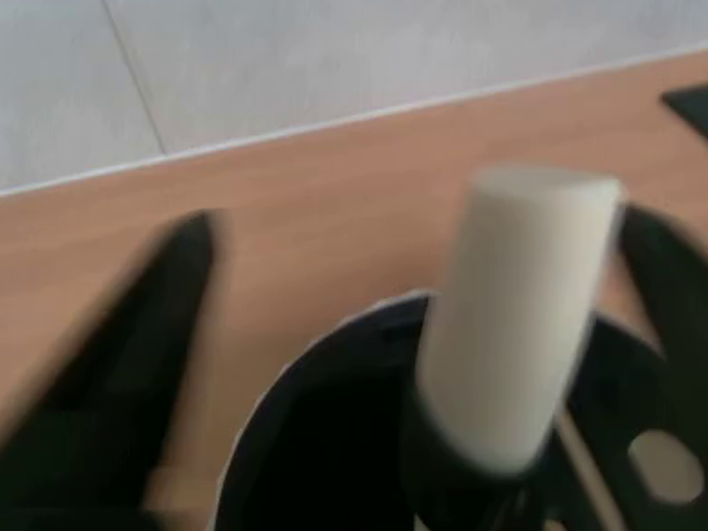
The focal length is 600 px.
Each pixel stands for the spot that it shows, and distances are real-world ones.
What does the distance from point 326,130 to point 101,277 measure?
0.241 metres

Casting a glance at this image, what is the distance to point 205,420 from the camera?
35.8cm

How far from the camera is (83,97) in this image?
499mm

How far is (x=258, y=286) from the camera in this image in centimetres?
43.0

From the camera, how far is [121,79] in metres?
0.496

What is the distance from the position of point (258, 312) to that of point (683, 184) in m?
0.357

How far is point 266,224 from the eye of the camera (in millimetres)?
476

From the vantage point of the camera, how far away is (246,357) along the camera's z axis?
1.271 ft

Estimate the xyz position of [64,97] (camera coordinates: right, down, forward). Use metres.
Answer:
(-0.239, -0.139, 0.496)

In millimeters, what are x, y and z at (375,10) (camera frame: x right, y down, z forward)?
(18, -215, 498)

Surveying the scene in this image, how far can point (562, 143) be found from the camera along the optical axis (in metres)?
0.525

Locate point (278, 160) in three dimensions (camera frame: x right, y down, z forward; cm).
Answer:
(-6.7, -9.4, 53.6)

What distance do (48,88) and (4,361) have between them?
0.226m

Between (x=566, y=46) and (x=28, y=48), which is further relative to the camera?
(x=566, y=46)

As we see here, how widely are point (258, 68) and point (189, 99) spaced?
6.7 centimetres

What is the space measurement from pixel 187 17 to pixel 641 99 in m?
0.424

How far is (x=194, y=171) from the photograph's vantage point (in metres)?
0.534

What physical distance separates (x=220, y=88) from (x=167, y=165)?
0.279 feet

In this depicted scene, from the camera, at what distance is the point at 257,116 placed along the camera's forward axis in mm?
545
